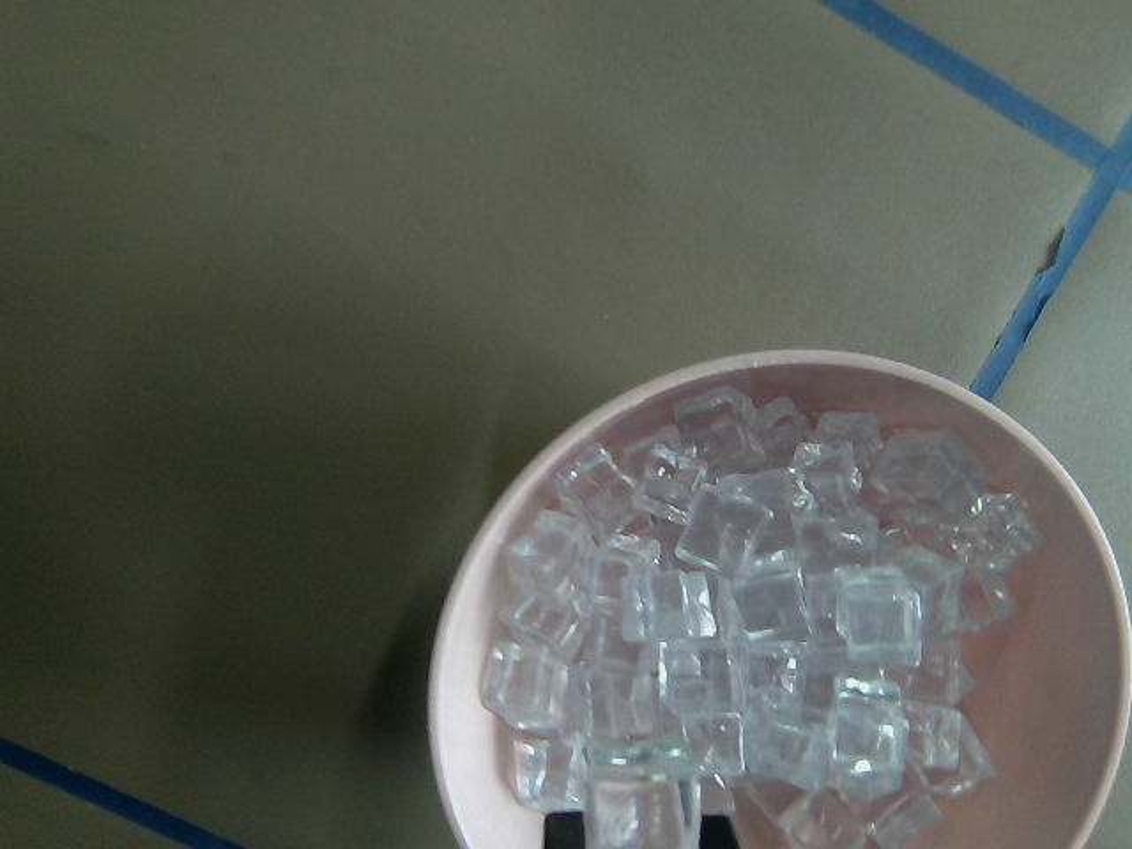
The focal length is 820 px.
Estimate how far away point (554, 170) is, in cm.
30.4
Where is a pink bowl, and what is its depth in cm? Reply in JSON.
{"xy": [1047, 706], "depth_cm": 26.0}
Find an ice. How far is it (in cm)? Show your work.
Location: (524, 680)
Edges: (483, 681), (564, 693)
Apparent span = √((564 - 483)² + (693 - 681)²) = 82 px
Actual span ≈ 2.8 cm
Distance from the camera = focal length · actual span / apparent span = 820 · 2.8 / 82 = 28.0 cm
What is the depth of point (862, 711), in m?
0.249
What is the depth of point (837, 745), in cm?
25.0
